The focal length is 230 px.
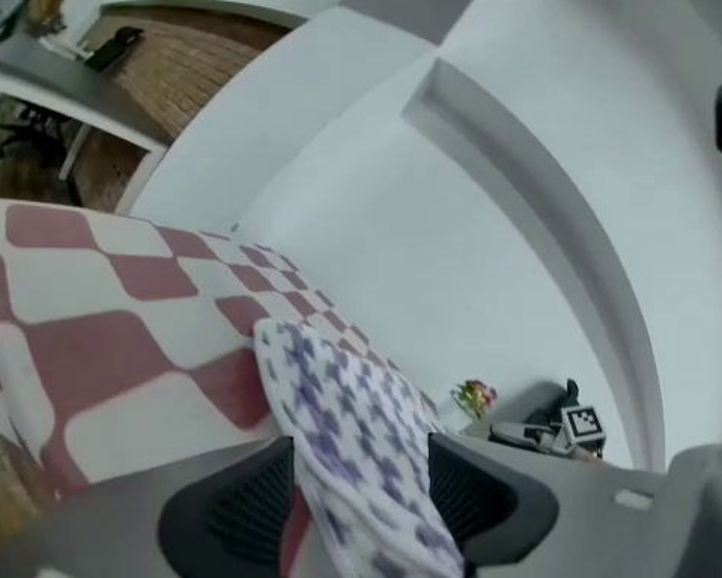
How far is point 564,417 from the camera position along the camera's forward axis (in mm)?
251

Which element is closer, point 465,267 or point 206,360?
point 206,360

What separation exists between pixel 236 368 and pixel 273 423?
0.191 feet

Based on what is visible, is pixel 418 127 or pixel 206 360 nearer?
pixel 206 360

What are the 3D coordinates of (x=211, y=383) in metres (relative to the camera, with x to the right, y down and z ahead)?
(-0.112, 0.066, 0.141)

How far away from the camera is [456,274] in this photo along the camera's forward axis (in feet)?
2.169

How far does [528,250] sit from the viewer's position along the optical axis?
63.7 cm

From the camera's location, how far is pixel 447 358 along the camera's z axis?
26.19 inches

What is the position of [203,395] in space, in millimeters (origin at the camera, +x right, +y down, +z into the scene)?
(-111, 70, 128)

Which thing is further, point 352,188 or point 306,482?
point 352,188

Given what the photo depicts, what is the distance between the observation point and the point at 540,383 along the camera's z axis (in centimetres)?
63.3

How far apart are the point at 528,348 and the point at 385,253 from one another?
573 mm

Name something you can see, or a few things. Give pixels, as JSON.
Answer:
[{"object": "towel", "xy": [352, 425]}]

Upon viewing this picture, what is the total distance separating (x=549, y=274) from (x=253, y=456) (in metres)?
0.881

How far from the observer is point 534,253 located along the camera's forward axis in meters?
0.635

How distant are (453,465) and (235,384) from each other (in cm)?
16.7

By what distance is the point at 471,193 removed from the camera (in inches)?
25.74

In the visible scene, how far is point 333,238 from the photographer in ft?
2.277
